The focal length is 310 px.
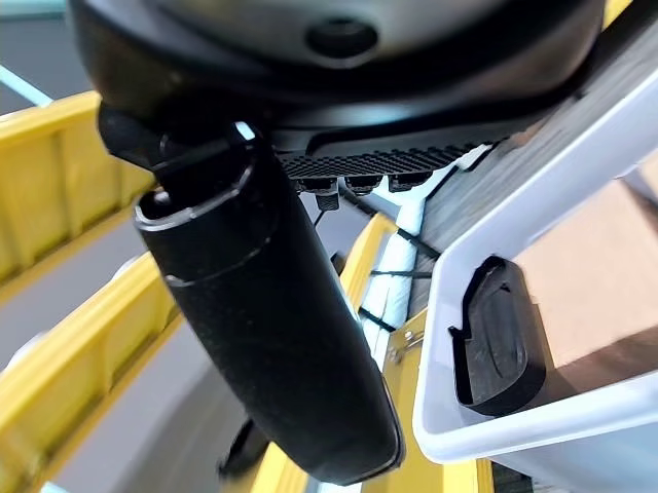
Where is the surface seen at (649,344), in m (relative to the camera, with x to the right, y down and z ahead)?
(0.331, 0.090, 0.314)

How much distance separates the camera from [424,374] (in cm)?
48.8

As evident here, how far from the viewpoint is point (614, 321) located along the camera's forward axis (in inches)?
13.84

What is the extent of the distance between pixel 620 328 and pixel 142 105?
18.53 inches

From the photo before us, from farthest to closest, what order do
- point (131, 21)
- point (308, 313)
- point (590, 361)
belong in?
point (590, 361), point (308, 313), point (131, 21)

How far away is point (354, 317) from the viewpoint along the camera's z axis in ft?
0.247

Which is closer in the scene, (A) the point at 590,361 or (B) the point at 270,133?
(B) the point at 270,133

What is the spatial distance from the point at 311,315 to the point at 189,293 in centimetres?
2.4

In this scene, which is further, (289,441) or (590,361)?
(590,361)

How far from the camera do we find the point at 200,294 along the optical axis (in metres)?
0.061

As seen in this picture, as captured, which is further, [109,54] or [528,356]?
[528,356]

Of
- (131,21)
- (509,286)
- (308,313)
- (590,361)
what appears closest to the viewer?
(131,21)

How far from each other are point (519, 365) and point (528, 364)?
0.039ft

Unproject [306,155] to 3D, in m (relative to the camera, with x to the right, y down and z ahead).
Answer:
(-0.004, -0.021, 0.063)

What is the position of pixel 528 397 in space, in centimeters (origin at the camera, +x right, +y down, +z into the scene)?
(25.7, 18.0, 39.5)

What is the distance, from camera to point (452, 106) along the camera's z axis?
0.050 m

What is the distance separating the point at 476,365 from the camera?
0.478 meters

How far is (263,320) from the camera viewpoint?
0.207ft

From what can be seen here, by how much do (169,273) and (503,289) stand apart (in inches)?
21.81

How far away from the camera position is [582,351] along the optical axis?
1.213 feet

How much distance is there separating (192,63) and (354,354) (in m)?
0.063

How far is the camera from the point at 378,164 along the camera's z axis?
7.4 cm
